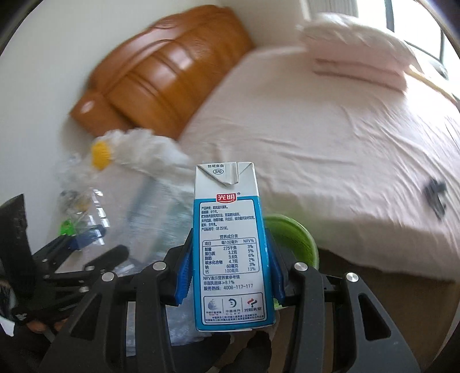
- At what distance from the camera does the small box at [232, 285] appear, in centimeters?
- approx. 8.2 cm
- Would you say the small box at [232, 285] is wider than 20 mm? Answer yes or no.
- yes
